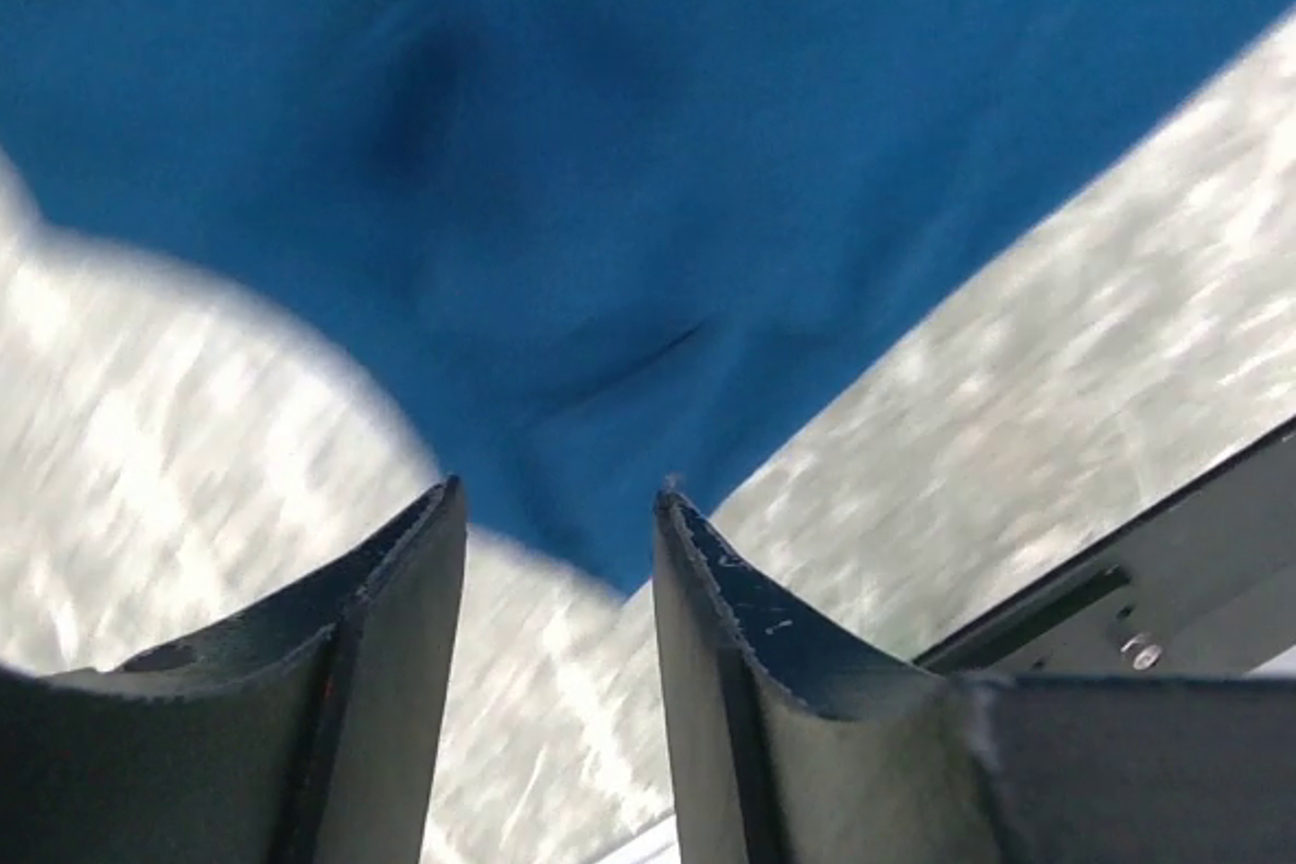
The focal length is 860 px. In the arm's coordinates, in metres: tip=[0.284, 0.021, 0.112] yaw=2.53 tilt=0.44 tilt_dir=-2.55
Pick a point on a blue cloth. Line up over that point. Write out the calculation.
Blue cloth: at (618, 158)
Going straight down, the gripper lands at: (513, 306)
Error right in the picture ≈ 0.028 m
Error up in the picture ≈ 0.040 m
Picture right, in the arm's axes = (cos(yaw), sin(yaw)) = (cos(2.53), sin(2.53)) = (-0.819, 0.574)
Picture up, in the arm's axes = (-sin(yaw), cos(yaw)) = (-0.574, -0.819)
Move = error right · picture right + error up · picture up = 0.028 · (-0.819, 0.574) + 0.040 · (-0.574, -0.819) = (-0.046, -0.017) m
Goal = tip + move = (0.284, 0.021) + (-0.046, -0.017) = (0.238, 0.004) m
Distance to move = √((-0.046)² + (-0.017)²) = 0.049 m
Lined up to begin with (within 0.02 m)? 0.049 ≥ 0.02, so no
